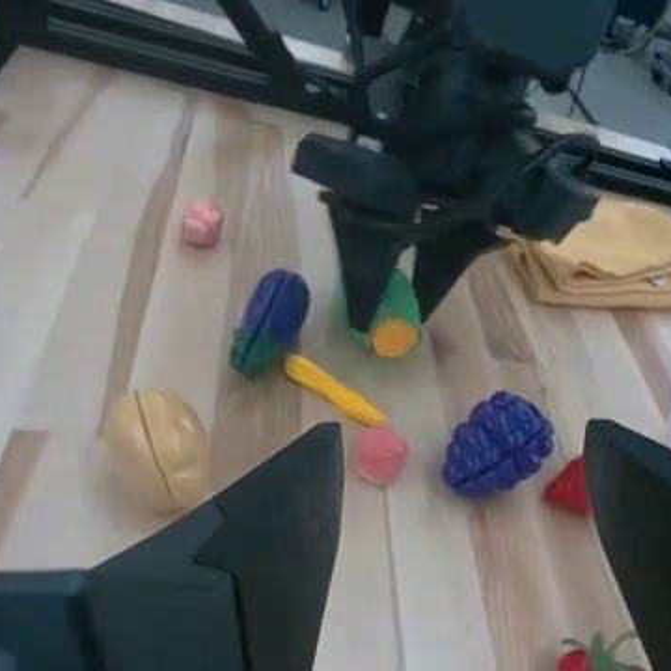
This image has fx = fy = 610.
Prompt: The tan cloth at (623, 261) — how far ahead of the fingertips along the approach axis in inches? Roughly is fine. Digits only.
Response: 16

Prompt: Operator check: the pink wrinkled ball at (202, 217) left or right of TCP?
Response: left

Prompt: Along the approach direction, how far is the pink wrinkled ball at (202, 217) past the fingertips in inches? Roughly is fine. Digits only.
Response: 12

